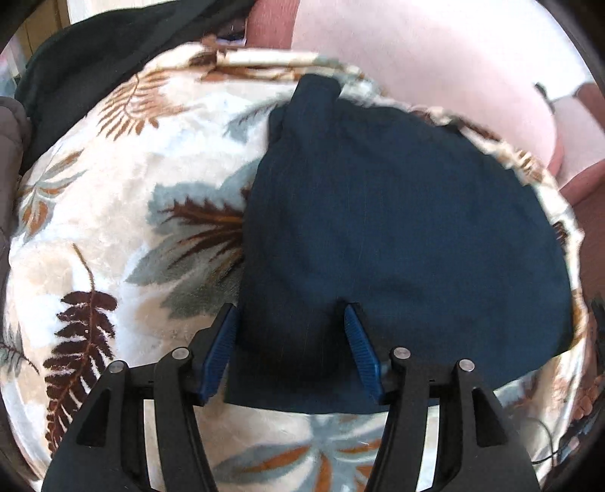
| the dark navy garment at [397, 227] camera range (inches) | 5 |
| distance camera to the surface at [232, 390] (inches) | 4 |
| the surface at [163, 263] distance to camera (inches) | 5 |
| sensor-to-surface at [226, 117] distance (inches) | 8 |
| estimated depth of the surface at [104, 343] (inches) | 4 |
| closer one (the surface at [311, 369], the surface at [317, 135]) | surface at [311, 369] |
| the surface at [478, 292] camera range (inches) | 5 |
